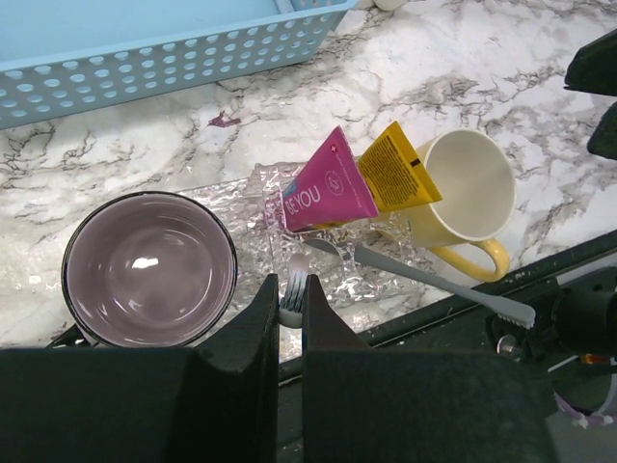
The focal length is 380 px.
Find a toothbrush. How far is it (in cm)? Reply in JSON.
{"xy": [373, 259], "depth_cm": 33.1}
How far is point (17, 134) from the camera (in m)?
0.272
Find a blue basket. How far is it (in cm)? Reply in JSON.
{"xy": [75, 55], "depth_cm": 21.4}
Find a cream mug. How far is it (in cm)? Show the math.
Position in the image: (472, 174)
Edge pixels: (453, 265), (465, 129)
Size in pixels = √((465 - 453)² + (265 - 129)²) = 137 px
Real size ≈ 11.1 cm
Depth = focal length · real size / size in pixels = 380 · 11.1 / 137 = 30.8 cm
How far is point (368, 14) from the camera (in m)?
0.386
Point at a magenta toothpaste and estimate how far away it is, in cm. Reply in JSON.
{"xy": [329, 192], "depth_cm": 20.2}
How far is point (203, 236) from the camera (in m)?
0.240
